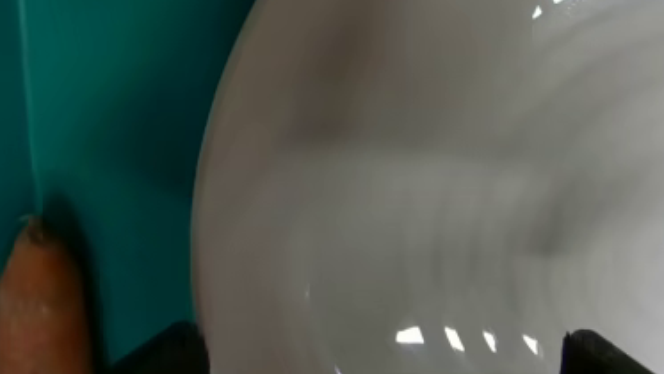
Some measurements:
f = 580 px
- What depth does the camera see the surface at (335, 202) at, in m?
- Estimated at 0.109 m.
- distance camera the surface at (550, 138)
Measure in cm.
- Depth: 10.3 cm.
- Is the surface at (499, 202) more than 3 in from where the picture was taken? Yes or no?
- Yes
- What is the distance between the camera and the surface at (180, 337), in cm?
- 9.0 cm from the camera.
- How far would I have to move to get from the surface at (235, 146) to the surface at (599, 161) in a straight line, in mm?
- It's about 66 mm.
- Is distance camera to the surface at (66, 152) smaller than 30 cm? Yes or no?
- Yes
